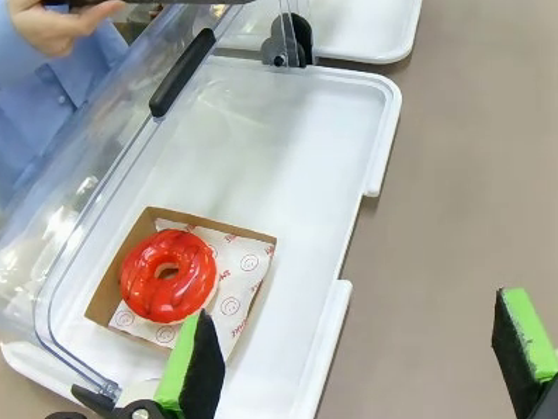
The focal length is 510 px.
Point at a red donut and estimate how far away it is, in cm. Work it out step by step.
Pixel: (167, 277)
Endpoints: (126, 304), (211, 250)
Apparent size = √((211 - 126)² + (304 - 250)²) = 101 px
Real size ≈ 9.1 cm
Depth = focal length × real size / apparent size = 510 × 9.1 / 101 = 46.0 cm
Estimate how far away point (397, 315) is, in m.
0.435
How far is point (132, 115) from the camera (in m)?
0.349
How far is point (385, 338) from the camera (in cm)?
42.2
